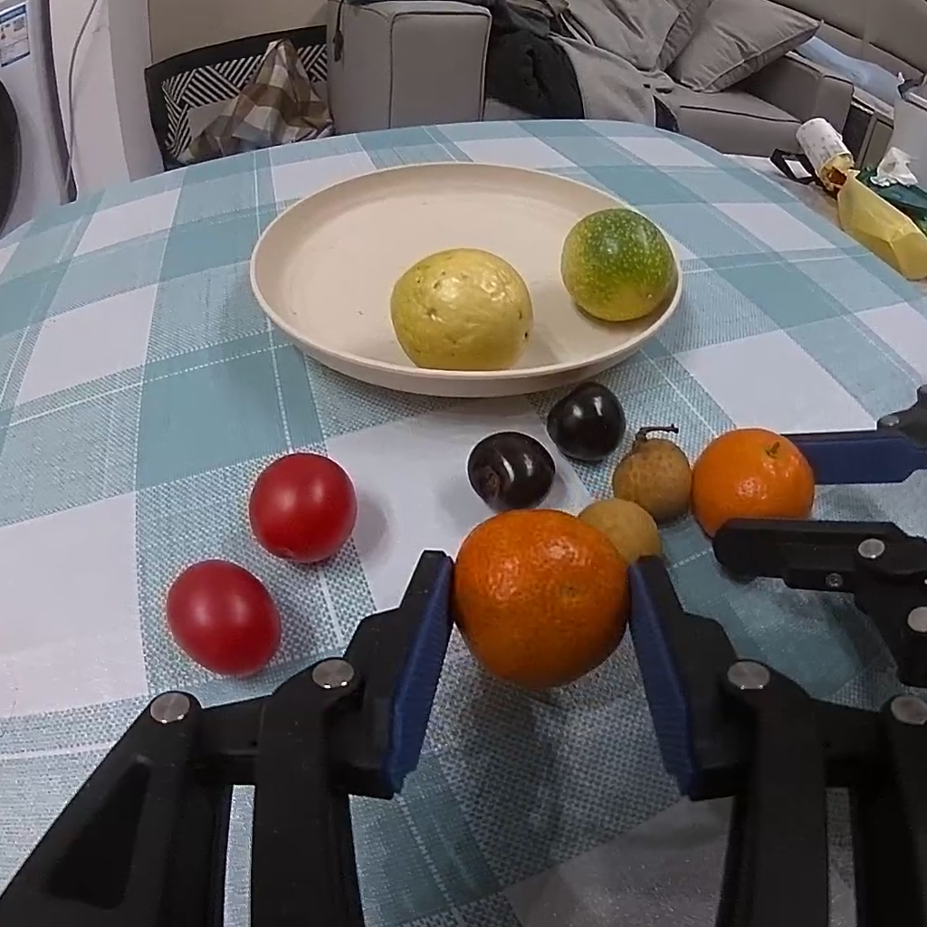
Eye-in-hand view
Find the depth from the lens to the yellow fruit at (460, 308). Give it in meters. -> Approximately 0.173 m.
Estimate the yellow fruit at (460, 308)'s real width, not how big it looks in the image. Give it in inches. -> Around 1.9 in, I'd say.
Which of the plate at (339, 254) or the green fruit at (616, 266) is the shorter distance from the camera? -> The green fruit sits closer.
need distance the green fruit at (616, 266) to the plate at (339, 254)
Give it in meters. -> approx 0.140 m
